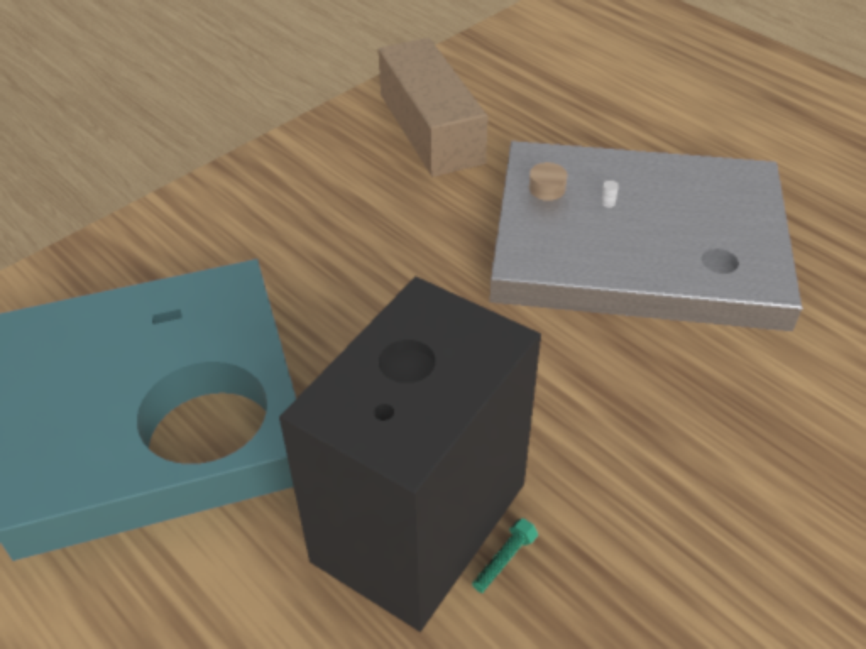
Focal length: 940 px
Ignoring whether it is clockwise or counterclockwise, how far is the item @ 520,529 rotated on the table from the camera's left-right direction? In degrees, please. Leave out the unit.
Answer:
51
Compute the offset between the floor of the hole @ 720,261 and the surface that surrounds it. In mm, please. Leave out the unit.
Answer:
5
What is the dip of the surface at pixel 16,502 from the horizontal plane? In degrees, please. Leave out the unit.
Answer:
0
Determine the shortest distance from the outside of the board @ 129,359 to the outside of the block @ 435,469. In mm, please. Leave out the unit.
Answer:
18
